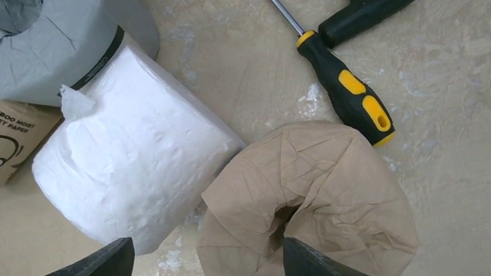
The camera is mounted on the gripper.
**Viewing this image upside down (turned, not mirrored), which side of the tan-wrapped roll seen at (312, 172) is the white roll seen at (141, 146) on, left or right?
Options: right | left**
right

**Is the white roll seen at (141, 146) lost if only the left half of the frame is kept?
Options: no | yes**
no

